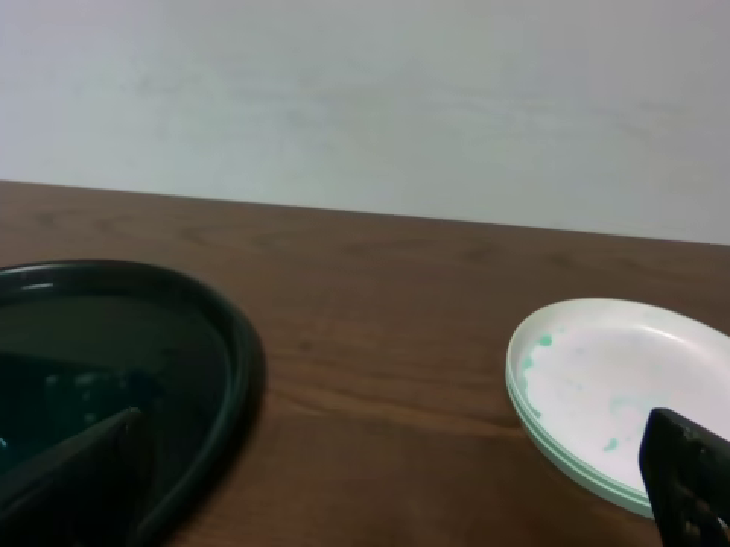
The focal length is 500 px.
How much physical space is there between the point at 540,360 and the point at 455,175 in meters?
0.303

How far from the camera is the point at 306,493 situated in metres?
0.288

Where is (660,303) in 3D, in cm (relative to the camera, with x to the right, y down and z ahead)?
(28.2, 2.8, 45.3)

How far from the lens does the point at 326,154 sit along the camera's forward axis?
626 mm

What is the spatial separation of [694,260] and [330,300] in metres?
0.406

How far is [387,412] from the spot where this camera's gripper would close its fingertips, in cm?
25.6

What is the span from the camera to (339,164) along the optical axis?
0.629 meters

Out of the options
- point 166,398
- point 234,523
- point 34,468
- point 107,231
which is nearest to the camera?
point 34,468

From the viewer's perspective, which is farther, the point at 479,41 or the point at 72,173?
the point at 72,173

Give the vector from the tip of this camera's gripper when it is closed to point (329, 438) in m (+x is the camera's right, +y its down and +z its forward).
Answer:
(-0.027, 0.073, 0.229)

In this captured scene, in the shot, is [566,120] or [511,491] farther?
[566,120]

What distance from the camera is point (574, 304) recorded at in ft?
1.276

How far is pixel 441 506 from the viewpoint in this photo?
0.913ft

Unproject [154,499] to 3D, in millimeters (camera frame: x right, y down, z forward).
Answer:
(-118, 127, 283)

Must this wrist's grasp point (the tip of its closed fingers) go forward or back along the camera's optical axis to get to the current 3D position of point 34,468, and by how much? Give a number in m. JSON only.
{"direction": "back", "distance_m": 0.024}

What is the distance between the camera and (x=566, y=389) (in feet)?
1.117

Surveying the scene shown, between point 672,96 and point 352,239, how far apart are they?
14.92 inches

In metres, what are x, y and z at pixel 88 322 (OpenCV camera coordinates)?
(-0.235, 0.042, 0.432)

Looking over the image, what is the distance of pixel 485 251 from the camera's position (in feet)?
1.817

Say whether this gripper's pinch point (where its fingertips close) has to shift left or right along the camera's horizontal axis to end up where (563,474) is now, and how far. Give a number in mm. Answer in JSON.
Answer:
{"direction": "right", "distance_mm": 116}

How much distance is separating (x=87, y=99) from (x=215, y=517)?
1.999ft

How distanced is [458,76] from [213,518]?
18.98 inches

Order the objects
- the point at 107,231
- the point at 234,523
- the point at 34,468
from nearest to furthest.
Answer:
the point at 34,468
the point at 234,523
the point at 107,231

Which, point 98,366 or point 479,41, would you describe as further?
point 479,41

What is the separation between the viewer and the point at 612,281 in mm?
492

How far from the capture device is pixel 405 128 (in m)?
0.585

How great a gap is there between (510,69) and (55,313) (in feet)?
1.662
